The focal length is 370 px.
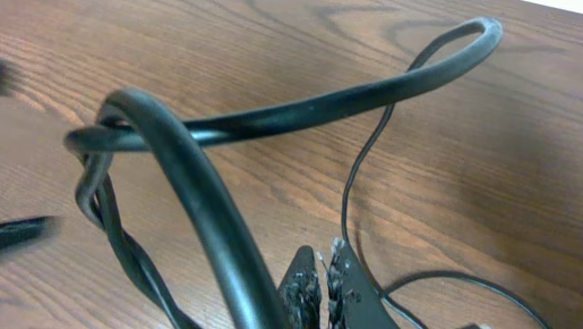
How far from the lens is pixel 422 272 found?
0.337 metres

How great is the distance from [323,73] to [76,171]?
0.298m

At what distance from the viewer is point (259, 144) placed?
0.406 m

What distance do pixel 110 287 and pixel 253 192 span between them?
0.535ft

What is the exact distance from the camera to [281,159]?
1.301ft

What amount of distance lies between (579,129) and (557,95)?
4.4 centimetres

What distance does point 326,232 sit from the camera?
363 mm

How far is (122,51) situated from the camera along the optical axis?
1.569ft

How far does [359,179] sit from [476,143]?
0.131 m

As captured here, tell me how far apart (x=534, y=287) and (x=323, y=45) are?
0.338 m

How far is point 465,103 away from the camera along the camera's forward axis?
0.393 m

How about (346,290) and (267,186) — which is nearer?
(346,290)

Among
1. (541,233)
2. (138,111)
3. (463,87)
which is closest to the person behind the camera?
(138,111)

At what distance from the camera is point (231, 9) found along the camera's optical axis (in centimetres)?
48.4

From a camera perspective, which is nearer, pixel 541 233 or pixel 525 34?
pixel 541 233

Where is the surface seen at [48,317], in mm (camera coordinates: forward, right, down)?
(368, -230, 144)

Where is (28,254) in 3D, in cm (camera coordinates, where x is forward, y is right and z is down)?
(39.3, -26.6, 9.1)

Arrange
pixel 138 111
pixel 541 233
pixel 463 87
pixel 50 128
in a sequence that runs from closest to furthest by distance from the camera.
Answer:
pixel 138 111 < pixel 541 233 < pixel 463 87 < pixel 50 128

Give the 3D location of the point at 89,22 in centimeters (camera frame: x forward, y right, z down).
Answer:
(50.5, -27.2, -19.3)

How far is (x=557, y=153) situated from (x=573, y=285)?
129 millimetres

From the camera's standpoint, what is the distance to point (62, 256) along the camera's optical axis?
1.272 feet

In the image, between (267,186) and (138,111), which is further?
(267,186)

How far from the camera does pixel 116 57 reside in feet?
1.563
